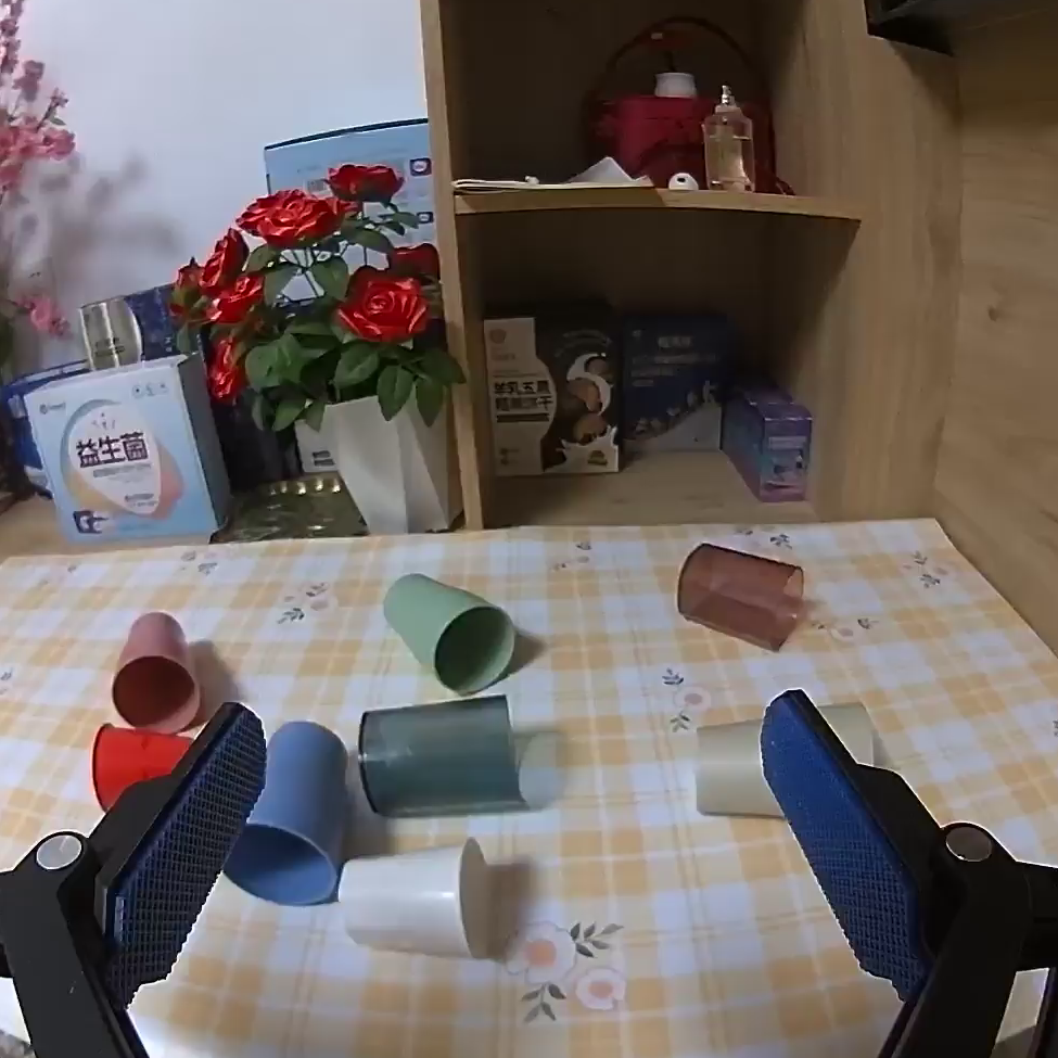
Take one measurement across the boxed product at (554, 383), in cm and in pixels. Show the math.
Real size ≈ 21.7 cm
Edge pixels: (550, 312), (559, 472)
Size in the image = √((559 − 550)² + (472 − 312)²) = 160 px
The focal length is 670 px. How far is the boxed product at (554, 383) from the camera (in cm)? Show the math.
Depth = focal length × real size ÷ size in the image = 670 × 21.7 ÷ 160 = 90.9 cm
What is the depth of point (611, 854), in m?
0.360
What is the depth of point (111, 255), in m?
0.935
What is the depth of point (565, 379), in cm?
86.0
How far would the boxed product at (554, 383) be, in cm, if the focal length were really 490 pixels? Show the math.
Depth = focal length × real size ÷ size in the image = 490 × 21.7 ÷ 160 = 66.5 cm
